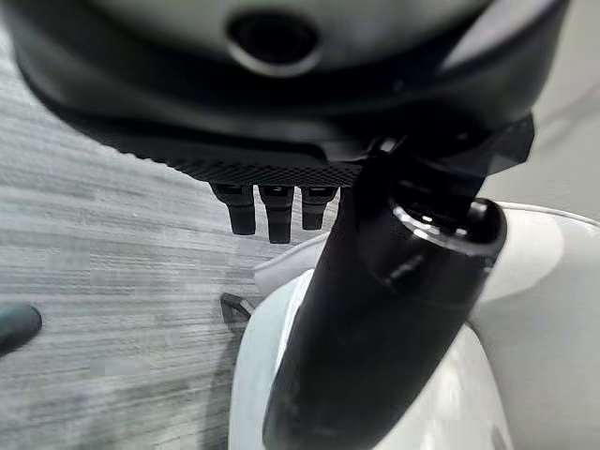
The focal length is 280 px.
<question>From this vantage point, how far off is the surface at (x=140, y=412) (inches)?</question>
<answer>20.1</answer>
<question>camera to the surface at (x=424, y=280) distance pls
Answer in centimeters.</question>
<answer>6.4</answer>
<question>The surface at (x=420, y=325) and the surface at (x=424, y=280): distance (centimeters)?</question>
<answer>1.3</answer>
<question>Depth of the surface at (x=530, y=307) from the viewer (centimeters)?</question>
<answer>50.2</answer>
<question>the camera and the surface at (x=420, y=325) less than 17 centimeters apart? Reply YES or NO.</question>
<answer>YES</answer>
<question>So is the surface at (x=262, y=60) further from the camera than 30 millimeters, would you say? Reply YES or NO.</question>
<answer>YES</answer>
